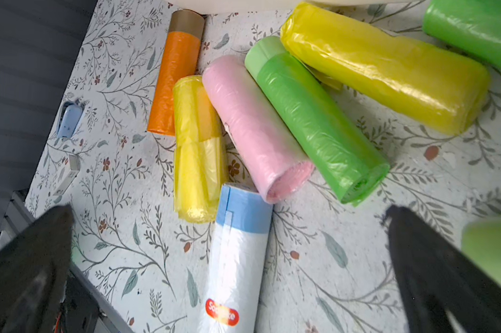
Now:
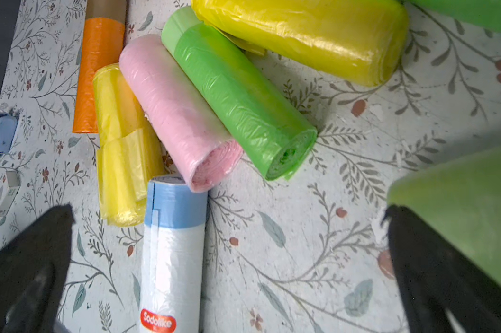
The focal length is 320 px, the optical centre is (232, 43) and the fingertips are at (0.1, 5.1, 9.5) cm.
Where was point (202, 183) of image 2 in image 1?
[271, 196]
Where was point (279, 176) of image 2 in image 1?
[348, 201]
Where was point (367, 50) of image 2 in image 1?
[453, 103]
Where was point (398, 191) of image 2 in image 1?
[473, 232]
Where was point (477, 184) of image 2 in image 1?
out of view
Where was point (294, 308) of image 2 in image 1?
[351, 326]
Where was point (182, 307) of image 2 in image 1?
[245, 304]
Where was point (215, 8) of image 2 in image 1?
[305, 43]
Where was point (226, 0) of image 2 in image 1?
[317, 38]
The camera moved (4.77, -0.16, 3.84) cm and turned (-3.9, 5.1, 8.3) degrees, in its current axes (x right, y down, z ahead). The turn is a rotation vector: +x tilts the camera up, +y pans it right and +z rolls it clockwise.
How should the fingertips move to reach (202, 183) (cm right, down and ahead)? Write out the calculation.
Match in image 1: (271, 196)
Lens distortion: small
Without the rotation = (271, 196) rotated by (3.9, -5.1, -8.3) degrees = (261, 164)
Disparity in x = 261 − 202 = 59 px
Pixels from centre = 261 − 232 = 29 px
Depth = (focal length × move right − pixels from centre × move ahead) ÷ disparity = (320 × 4.77 − 29 × 3.84) ÷ 59 = (1526.4 − 111.36) ÷ 59 = 1415.04 ÷ 59 = 24.0 cm
Right of the camera ≈ -2.3 cm
Down from the camera ≈ 9.9 cm
Offset = (right, down, depth) − fingertips = (-2.3, 9.9, 24.0) − (0.1, 5.1, 9.5) = (-2.4, 4.8, 14.5) cm
Between the fingers? no
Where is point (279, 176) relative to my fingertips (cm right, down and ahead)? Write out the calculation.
Match in image 1: (348, 201)
Lens distortion: small
Without the rotation = (348, 201) rotated by (3.9, -5.1, -8.3) degrees = (333, 155)
Disparity in x = 333 − 279 = 54 px
Pixels from centre = 333 − 232 = 101 px
Depth = (focal length × move right − pixels from centre × move ahead) ÷ disparity = (320 × 4.77 − 101 × 3.84) ÷ 54 = (1526.4 − 387.84) ÷ 54 = 1138.56 ÷ 54 = 21.1 cm
Right of the camera ≈ 3.1 cm
Down from the camera ≈ 8.2 cm
Offset = (right, down, depth) − fingertips = (3.1, 8.2, 21.1) − (0.1, 5.1, 9.5) = (3.0, 3.1, 11.6) cm
Between the fingers? no
